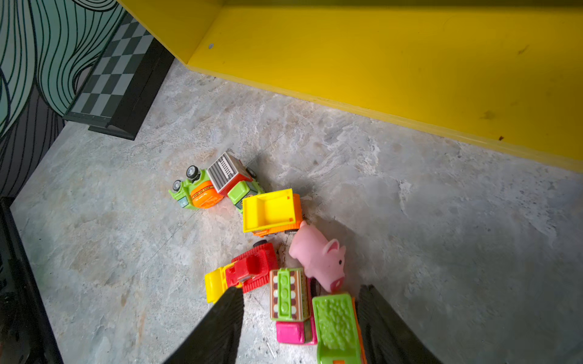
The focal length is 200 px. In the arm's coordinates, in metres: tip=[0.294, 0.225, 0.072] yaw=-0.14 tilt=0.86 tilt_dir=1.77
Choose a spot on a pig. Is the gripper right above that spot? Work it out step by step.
Pig: at (318, 253)
Going straight down, the gripper lands at: (321, 284)
Error right in the picture ≈ -0.001 m
Error up in the picture ≈ 0.018 m
Picture right, in the arm's axes = (cos(yaw), sin(yaw)) = (cos(-0.14), sin(-0.14)) = (0.990, -0.140)
Picture up, in the arm's axes = (-sin(yaw), cos(yaw)) = (0.140, 0.990)
Move = error right × picture right + error up × picture up = -0.001 × (0.990, -0.140) + 0.018 × (0.140, 0.990) = (0.002, 0.018) m
New position = tip + move = (0.294, 0.225) + (0.002, 0.018) = (0.296, 0.243) m
Length of the move = √(0.002² + 0.018²) = 0.018 m
Lined up (within 0.02 m)? 0.018 < 0.02, so yes
